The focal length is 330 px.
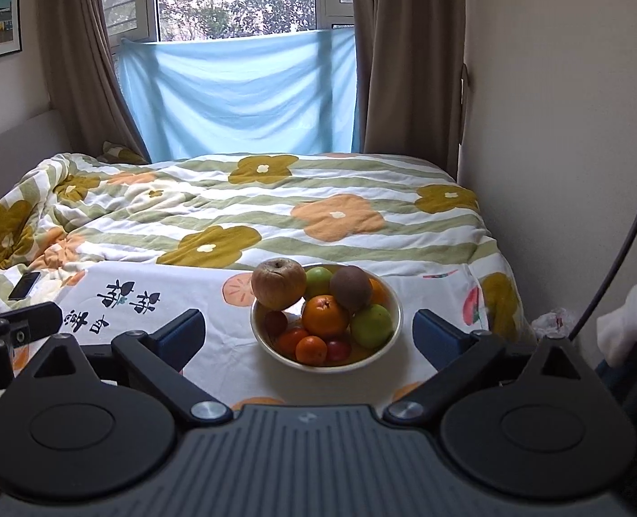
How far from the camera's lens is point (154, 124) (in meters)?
1.596

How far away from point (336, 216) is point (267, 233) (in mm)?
223

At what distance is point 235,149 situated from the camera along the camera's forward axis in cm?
168.9

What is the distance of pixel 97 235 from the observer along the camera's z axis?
0.986 meters

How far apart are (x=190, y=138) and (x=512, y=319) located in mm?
1694

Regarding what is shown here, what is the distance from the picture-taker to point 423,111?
1.424m

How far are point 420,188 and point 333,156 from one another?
1.381 feet

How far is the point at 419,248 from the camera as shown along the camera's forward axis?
2.908 ft

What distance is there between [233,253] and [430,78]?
3.870 ft

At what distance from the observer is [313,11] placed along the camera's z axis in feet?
4.315

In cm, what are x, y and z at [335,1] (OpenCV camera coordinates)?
(9.3, -121.9, 126.4)

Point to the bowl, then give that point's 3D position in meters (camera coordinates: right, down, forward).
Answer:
(394, 317), at (0.100, 0.078, 0.432)

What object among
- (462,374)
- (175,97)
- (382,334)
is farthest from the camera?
(175,97)

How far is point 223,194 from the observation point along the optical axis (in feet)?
3.892

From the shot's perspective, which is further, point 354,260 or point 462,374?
point 354,260

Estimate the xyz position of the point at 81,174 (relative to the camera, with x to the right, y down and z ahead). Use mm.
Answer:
(-1115, -374, 1259)

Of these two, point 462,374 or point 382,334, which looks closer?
point 462,374

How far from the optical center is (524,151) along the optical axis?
918 millimetres
